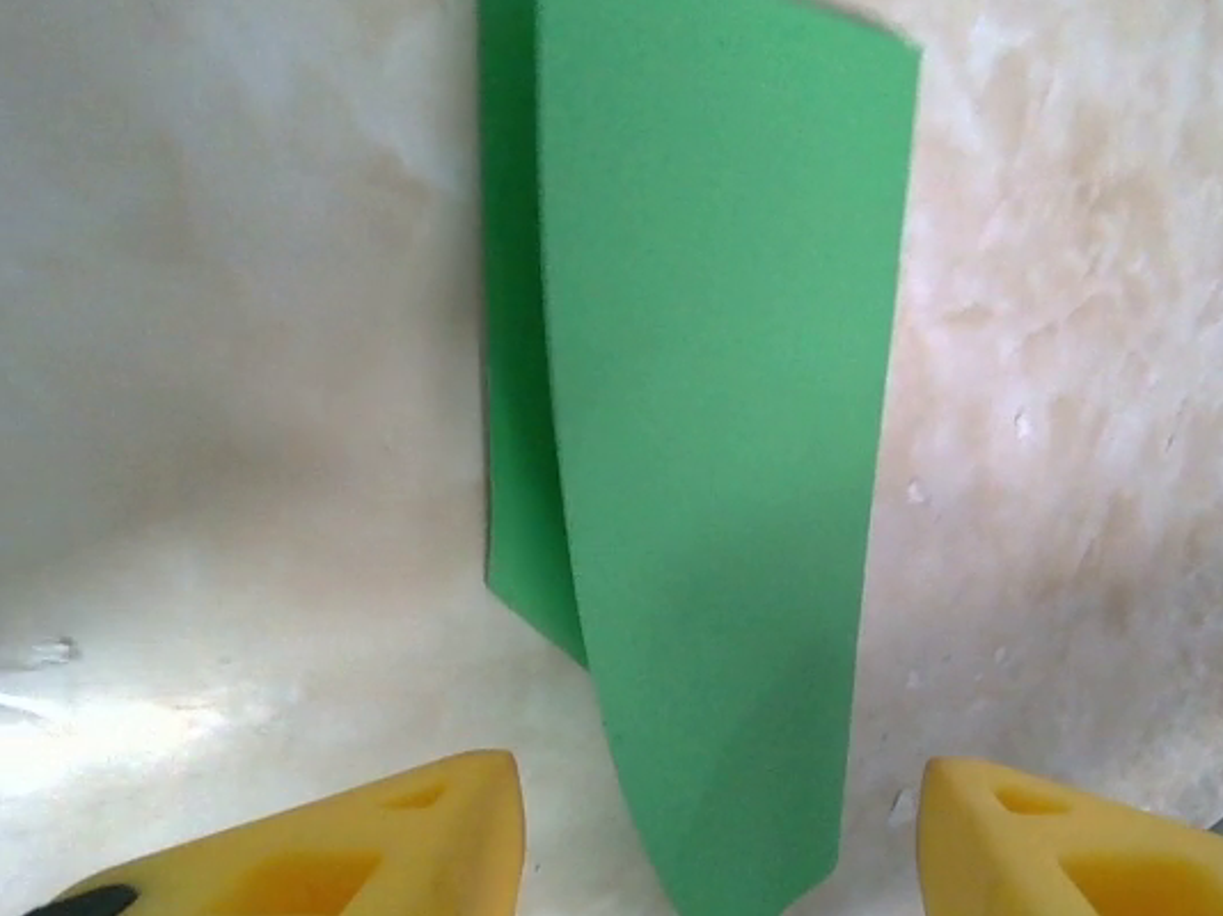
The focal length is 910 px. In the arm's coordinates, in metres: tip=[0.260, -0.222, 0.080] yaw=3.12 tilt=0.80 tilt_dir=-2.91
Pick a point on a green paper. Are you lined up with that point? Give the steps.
Green paper: at (706, 417)
Spot straight below the gripper: (414, 604)
Offset right in the picture ≈ 0.057 m
Offset up in the picture ≈ 0.022 m
Picture right, in the arm's axes = (cos(yaw), sin(yaw)) = (cos(3.12), sin(3.12)) = (-1.000, 0.022)
Picture up, in the arm's axes = (-sin(yaw), cos(yaw)) = (-0.022, -1.000)
Move = offset right × picture right + offset up × picture up = 0.057 × (-1.000, 0.022) + 0.022 × (-0.022, -1.000) = (-0.057, -0.021) m
Goal = tip + move = (0.260, -0.222) + (-0.057, -0.021) = (0.203, -0.243) m
Distance to move = √((-0.057)² + (-0.021)²) = 0.061 m
Lined up (within 0.02 m)? 0.061 ≥ 0.02, so no
